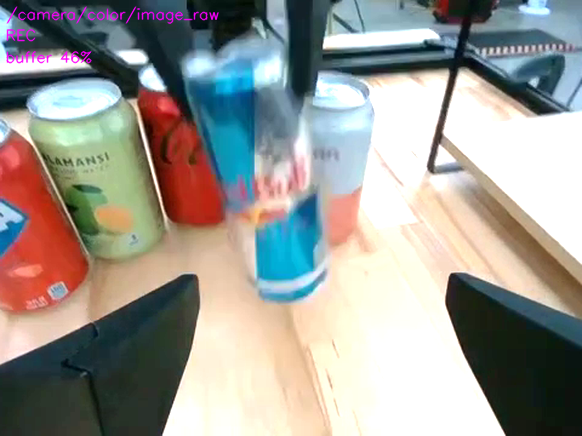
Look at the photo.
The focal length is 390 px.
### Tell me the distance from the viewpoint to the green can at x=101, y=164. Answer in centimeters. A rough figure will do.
25 centimeters

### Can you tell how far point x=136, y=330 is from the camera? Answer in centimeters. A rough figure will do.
7 centimeters

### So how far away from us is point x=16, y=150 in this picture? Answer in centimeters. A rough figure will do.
22 centimeters

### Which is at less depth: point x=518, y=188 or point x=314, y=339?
point x=314, y=339

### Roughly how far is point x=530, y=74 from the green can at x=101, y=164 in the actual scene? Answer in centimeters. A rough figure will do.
56 centimeters

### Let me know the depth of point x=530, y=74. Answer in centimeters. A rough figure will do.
54 centimeters

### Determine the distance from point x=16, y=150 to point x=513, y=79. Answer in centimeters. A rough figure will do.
58 centimeters

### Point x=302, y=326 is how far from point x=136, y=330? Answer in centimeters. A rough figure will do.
21 centimeters

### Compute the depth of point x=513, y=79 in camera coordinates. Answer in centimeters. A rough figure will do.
54 centimeters

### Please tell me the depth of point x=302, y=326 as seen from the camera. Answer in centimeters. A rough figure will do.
27 centimeters

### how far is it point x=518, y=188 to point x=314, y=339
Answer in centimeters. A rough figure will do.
21 centimeters

